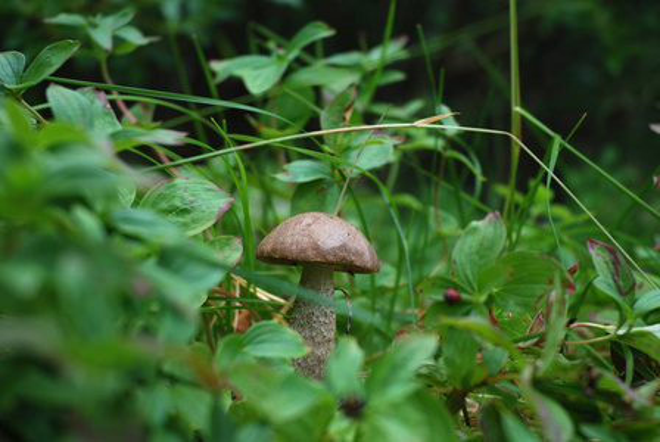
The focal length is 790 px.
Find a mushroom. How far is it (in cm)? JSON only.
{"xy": [317, 274], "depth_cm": 39.9}
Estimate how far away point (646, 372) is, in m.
0.34
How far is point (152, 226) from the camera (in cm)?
25.5
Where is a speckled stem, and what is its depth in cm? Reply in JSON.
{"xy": [316, 320], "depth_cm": 39.3}
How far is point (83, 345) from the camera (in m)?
0.23
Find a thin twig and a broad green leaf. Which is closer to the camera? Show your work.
Thin twig: pixel (355, 164), depth ≈ 42.6 cm
Broad green leaf: pixel (187, 202), depth ≈ 32.2 cm
Depths: 32.2 < 42.6
Answer: broad green leaf
